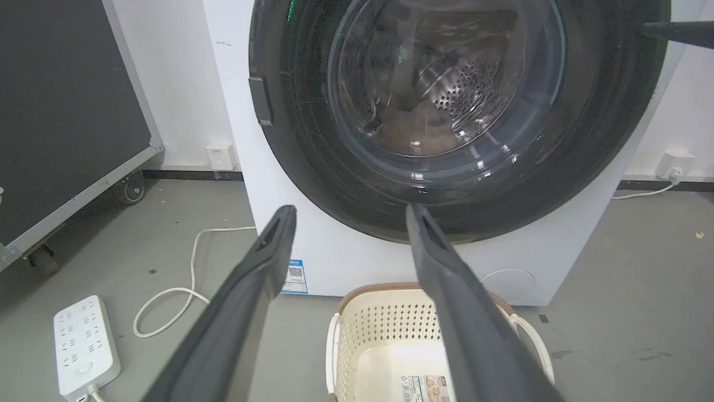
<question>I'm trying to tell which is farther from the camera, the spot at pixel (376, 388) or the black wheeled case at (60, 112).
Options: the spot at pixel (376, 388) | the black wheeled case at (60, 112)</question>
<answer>the black wheeled case at (60, 112)</answer>
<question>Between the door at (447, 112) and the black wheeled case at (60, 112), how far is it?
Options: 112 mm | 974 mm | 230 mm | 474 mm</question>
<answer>974 mm</answer>
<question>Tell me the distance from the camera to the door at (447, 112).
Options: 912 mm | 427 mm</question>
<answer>427 mm</answer>
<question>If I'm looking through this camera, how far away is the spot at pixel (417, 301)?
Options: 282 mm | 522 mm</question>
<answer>522 mm</answer>
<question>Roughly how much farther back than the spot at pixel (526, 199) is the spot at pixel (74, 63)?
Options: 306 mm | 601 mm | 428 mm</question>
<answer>306 mm</answer>
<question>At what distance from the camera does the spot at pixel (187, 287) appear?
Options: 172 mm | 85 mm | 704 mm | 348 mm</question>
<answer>704 mm</answer>
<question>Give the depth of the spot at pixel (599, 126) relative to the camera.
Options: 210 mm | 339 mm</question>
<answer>339 mm</answer>
